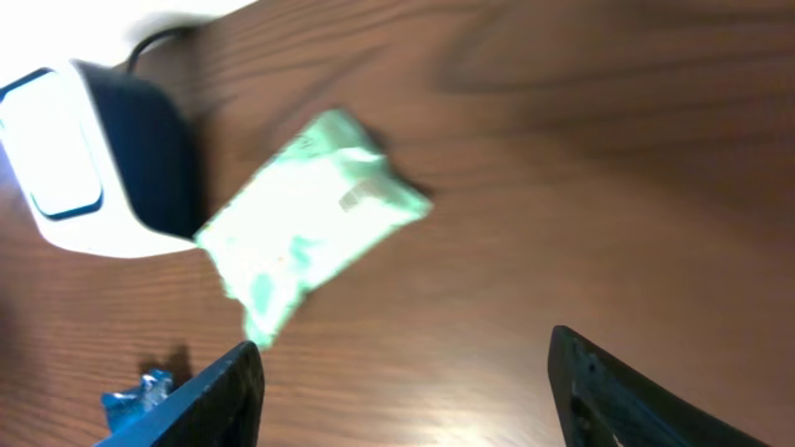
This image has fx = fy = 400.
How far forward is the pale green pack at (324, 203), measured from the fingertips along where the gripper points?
5.0 inches

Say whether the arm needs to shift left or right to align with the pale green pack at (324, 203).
left

